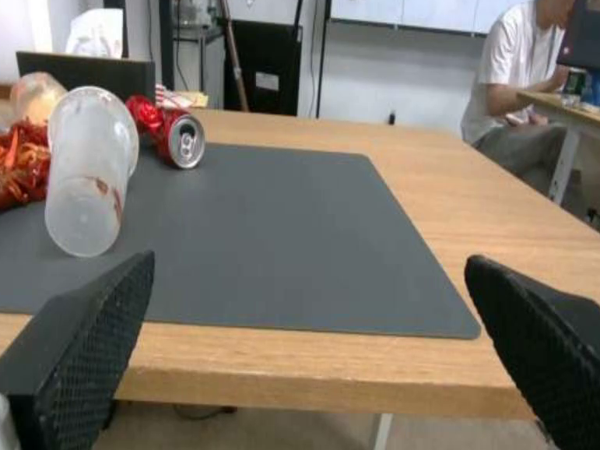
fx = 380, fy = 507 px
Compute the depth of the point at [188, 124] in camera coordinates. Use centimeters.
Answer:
roughly 48.9 centimeters
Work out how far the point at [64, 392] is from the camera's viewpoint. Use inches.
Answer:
roughly 2.6 inches
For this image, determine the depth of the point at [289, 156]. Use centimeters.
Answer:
roughly 58.1 centimeters
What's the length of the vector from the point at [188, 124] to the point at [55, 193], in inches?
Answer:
roughly 9.0 inches
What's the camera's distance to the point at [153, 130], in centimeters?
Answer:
roughly 50.0 centimeters
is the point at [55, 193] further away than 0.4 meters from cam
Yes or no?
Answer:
no
